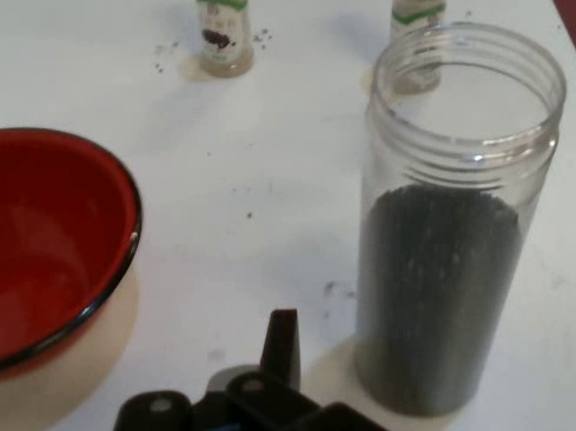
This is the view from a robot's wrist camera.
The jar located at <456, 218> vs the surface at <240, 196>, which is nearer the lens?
The jar located at <456, 218>, by the look of it.
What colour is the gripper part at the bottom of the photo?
Black or very dark.
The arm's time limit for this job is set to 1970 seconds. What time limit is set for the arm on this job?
The time limit is 1970 seconds.
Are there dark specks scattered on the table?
Yes, a few.
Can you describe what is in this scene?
A clear, open container partly filled with dark grains or powder stands on a white surface, with part of a red bowl with a black rim on the left. Two small labelled bottles are at the back, cut off by the top of the photo, and a few dark specks are scattered about. Part of a dark gripper shows at the bottom.
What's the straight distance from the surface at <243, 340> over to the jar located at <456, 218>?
Looks like 7.0 inches.
